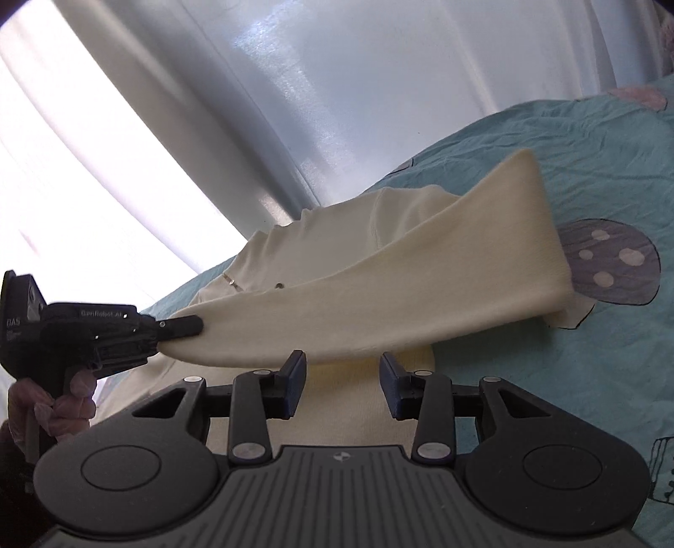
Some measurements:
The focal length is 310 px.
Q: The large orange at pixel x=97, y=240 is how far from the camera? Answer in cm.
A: not in view
Q: Range to point x=215, y=261? Answer in cm.
A: approximately 62.5 cm
Q: Need the farther of the sleeve at pixel x=379, y=304 and point x=442, y=132 from the camera.
A: point x=442, y=132
